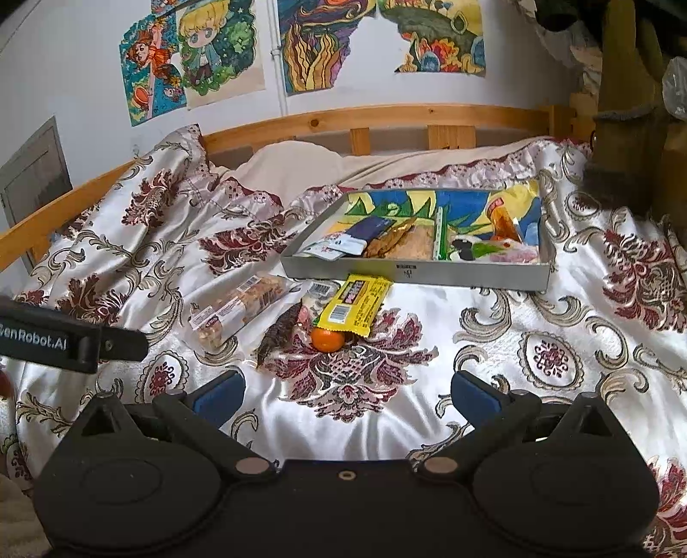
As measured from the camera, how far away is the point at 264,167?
2.203 ft

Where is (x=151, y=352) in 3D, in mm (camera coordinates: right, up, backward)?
(-220, -63, -307)

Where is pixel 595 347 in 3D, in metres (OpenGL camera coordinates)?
(0.245, -0.051, -0.245)

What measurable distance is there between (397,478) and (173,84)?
1070mm

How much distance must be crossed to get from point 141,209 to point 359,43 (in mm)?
639

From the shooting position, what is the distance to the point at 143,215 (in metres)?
0.488

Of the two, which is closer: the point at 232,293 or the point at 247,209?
the point at 232,293

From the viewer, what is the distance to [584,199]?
1.274ft

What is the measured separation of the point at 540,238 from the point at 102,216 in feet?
2.246

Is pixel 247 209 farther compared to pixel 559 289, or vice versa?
pixel 247 209

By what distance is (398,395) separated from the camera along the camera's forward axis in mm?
260

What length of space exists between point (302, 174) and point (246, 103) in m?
0.323

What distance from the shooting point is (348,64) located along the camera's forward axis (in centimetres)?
65.5

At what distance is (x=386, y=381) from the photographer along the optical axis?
0.274 m

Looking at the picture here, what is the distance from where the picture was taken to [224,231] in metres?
0.496

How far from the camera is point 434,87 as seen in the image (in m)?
0.661

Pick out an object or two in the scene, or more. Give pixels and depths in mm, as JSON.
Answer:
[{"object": "white satin bedspread", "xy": [493, 300], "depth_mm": 322}]

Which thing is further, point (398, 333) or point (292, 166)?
point (292, 166)
